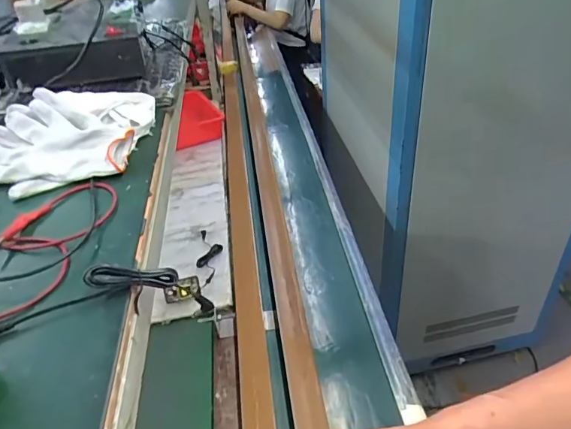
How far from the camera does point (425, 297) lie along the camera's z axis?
143.4cm

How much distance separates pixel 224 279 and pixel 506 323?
3.721 ft

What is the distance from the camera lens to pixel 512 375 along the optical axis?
1.693 m

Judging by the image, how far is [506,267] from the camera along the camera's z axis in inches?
57.14

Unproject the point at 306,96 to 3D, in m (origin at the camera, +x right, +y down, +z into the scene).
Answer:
(0.096, -0.541, 2.020)

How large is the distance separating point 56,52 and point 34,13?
0.152 meters

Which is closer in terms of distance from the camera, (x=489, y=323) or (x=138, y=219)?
(x=138, y=219)

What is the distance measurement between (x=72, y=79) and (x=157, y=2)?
2.919 ft

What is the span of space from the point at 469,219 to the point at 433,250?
0.141 metres

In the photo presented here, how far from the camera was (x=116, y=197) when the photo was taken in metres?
0.524

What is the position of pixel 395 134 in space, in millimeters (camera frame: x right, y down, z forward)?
(289, -211, 1146)

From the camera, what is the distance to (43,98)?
60.8 cm

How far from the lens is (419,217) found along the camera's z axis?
1245mm

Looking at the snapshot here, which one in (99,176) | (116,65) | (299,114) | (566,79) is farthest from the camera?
(299,114)

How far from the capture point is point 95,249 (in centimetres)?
45.2

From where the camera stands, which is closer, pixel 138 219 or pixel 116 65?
pixel 138 219

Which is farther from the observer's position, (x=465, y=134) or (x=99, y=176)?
(x=465, y=134)

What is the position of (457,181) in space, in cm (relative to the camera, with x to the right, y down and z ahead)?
(48.7, -9.4, 123.2)

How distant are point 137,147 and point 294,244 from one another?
1.887 feet

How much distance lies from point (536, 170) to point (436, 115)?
1.517 ft

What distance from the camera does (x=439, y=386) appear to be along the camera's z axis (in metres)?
1.676

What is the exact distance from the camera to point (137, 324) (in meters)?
0.402

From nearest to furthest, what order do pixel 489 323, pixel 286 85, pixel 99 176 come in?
pixel 99 176 → pixel 489 323 → pixel 286 85
